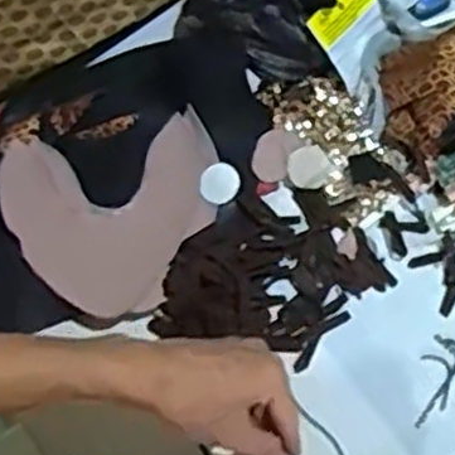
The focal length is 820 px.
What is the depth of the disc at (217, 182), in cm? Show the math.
Edge pixels: (220, 162), (220, 207)
True span: about 4.0 cm
Apparent span = 207 - 162 = 45 px
Depth = focal length * true span / apparent span = 820 * 4.0 / 45 = 72.9 cm
